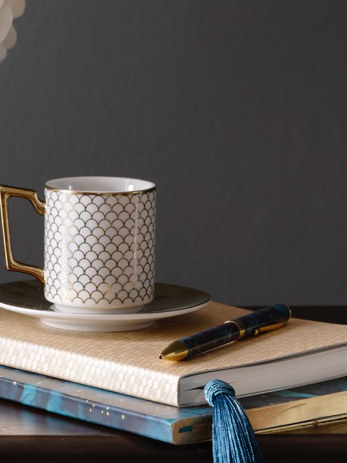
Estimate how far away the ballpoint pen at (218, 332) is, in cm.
117.0
